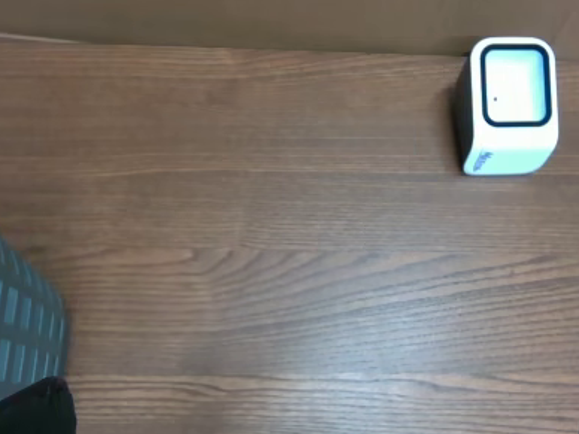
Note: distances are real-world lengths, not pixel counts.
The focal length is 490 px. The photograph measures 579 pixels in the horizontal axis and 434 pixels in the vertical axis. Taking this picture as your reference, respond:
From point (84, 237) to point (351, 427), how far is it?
0.319m

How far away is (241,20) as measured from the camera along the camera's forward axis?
1.867 feet

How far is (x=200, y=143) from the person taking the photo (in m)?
0.540

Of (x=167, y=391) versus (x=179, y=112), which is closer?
(x=167, y=391)

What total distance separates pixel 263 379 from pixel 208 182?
211 millimetres

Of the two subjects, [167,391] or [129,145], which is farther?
[129,145]

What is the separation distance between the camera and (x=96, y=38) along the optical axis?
611mm

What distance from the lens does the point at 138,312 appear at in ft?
1.539

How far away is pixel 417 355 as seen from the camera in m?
0.450

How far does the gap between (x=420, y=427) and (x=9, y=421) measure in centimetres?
41.7

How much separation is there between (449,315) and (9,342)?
0.370m

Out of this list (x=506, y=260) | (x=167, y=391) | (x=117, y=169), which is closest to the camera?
(x=167, y=391)

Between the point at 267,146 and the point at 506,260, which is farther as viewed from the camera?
the point at 267,146

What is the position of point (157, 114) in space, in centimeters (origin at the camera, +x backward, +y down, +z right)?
(-55.4, -11.4, -14.6)

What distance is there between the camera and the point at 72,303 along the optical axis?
47.3 centimetres

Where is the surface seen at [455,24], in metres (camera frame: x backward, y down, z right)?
(-0.550, -0.221, 0.191)

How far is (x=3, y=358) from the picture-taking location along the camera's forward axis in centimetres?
32.7

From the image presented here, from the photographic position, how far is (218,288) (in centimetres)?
47.7

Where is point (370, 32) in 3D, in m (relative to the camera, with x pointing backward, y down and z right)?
(-0.570, -0.217, 0.096)

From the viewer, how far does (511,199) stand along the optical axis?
512mm

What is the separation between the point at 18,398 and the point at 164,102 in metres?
0.513

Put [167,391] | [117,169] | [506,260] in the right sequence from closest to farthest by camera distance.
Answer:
[167,391]
[506,260]
[117,169]

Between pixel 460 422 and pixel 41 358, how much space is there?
363 millimetres
